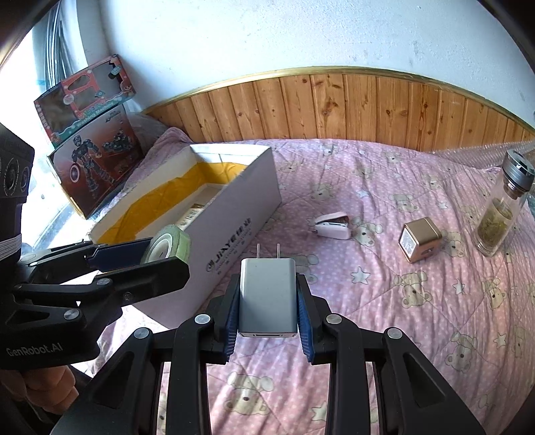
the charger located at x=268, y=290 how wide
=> 2.9 centimeters
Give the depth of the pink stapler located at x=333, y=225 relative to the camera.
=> 31.3 centimeters
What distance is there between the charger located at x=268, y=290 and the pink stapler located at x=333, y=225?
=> 23.7 centimeters
